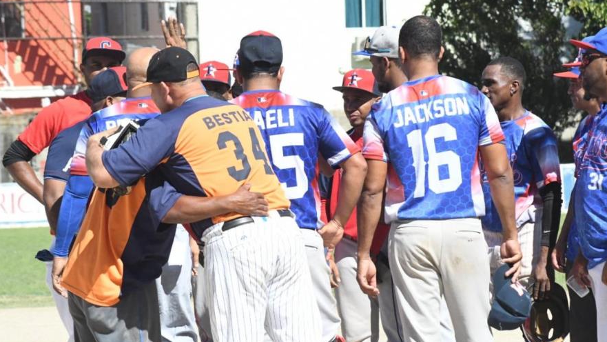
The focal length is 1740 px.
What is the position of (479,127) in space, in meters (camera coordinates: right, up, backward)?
(1.04, 0.25, -10.19)

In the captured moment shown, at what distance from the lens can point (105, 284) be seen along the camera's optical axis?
9141mm

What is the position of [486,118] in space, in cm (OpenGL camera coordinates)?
(108, 31, -1018)

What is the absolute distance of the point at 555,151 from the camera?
11.7m

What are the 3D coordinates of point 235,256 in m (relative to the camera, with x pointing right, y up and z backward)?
(-0.34, -0.43, -8.81)

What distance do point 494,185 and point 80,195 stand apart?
2.69 meters

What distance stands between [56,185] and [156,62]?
319 cm

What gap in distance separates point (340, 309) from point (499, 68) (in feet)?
6.82

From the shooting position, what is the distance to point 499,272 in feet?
35.8

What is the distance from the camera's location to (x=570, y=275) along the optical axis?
10.9 m

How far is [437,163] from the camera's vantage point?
10007mm

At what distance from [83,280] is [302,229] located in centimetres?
202

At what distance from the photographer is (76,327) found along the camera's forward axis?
9890 mm

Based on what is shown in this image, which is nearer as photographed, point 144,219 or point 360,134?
point 144,219

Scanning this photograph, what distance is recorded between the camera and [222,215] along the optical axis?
8904 mm

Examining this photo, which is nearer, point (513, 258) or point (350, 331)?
point (513, 258)

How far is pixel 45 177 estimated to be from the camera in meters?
12.2

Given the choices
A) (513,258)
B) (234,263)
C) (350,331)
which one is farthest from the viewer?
(350,331)

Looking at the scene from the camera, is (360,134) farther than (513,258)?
Yes

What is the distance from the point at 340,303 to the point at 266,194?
3.55 meters

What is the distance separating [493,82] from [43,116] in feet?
11.2

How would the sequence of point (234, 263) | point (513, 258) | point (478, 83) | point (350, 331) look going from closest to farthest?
point (234, 263), point (513, 258), point (350, 331), point (478, 83)

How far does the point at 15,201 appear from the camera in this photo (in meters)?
38.9
